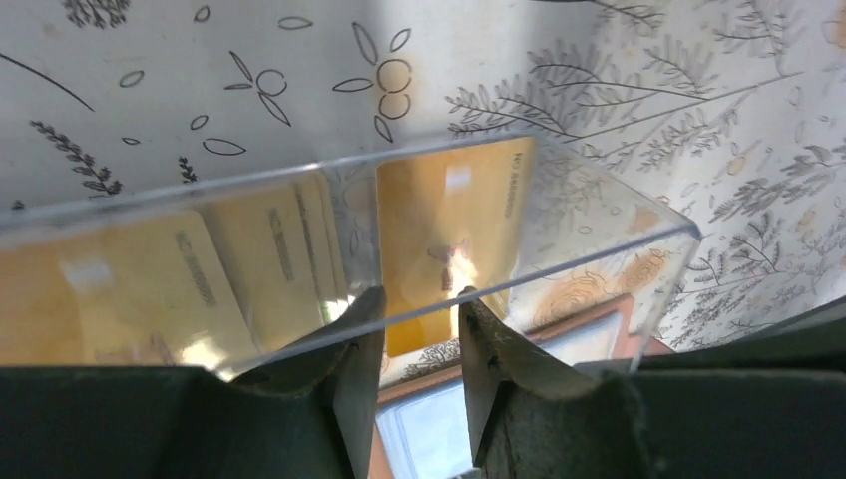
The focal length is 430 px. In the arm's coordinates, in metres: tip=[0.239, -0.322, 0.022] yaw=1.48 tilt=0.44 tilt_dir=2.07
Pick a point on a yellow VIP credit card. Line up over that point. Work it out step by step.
Yellow VIP credit card: at (450, 192)
Where the gripper would land: (414, 290)
Offset right in the picture ≈ 0.015 m
Offset up in the picture ≈ 0.034 m
Picture right, in the arm's axes = (cos(yaw), sin(yaw)) = (cos(1.48), sin(1.48)) = (0.091, 0.996)
Picture up, in the arm's axes = (-sin(yaw), cos(yaw)) = (-0.996, 0.091)
Move = offset right × picture right + offset up × picture up = 0.015 × (0.091, 0.996) + 0.034 × (-0.996, 0.091) = (-0.032, 0.018) m
Goal = tip + move = (0.239, -0.322) + (-0.032, 0.018) = (0.207, -0.304) m
Distance to move = √((-0.032)² + 0.018²) = 0.037 m
Lined up before moving (within 0.02 m)? 0.037 ≥ 0.02, so no
